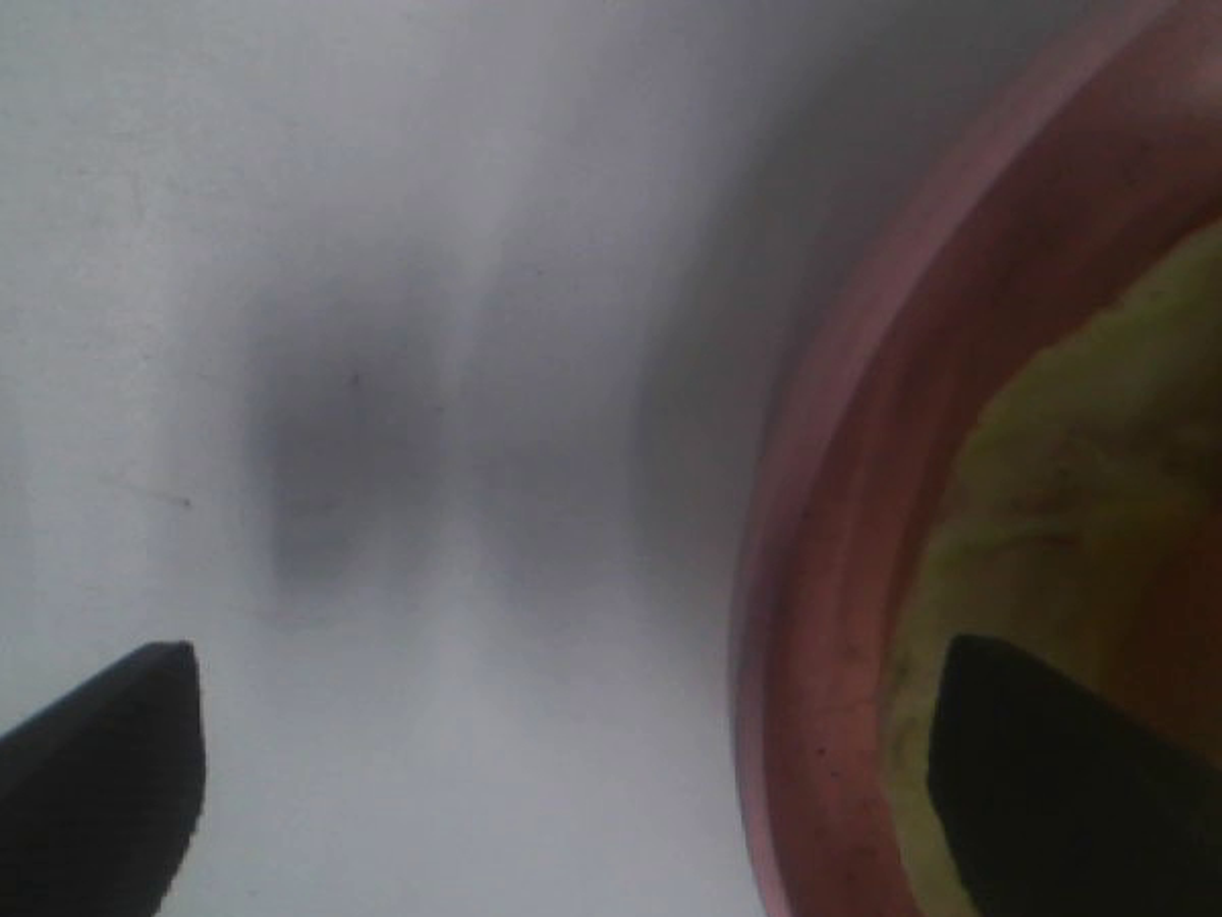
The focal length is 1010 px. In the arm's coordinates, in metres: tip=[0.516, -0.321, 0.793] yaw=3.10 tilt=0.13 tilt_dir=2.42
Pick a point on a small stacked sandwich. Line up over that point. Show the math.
Small stacked sandwich: at (1058, 451)
Going straight down, the gripper lands at: (541, 554)
Error right in the picture ≈ 0.067 m
Error up in the picture ≈ 0.023 m
Picture right, in the arm's axes = (cos(yaw), sin(yaw)) = (cos(3.10), sin(3.10)) = (-0.999, 0.042)
Picture up, in the arm's axes = (-sin(yaw), cos(yaw)) = (-0.042, -0.999)
Move = error right × picture right + error up × picture up = 0.067 × (-0.999, 0.042) + 0.023 × (-0.042, -0.999) = (-0.068, -0.020) m
New position = tip + move = (0.516, -0.321) + (-0.068, -0.020) = (0.448, -0.341) m
Distance to move = √((-0.068)² + (-0.020)²) = 0.071 m
Lined up to begin with (within 0.02 m)? 0.071 ≥ 0.02, so no
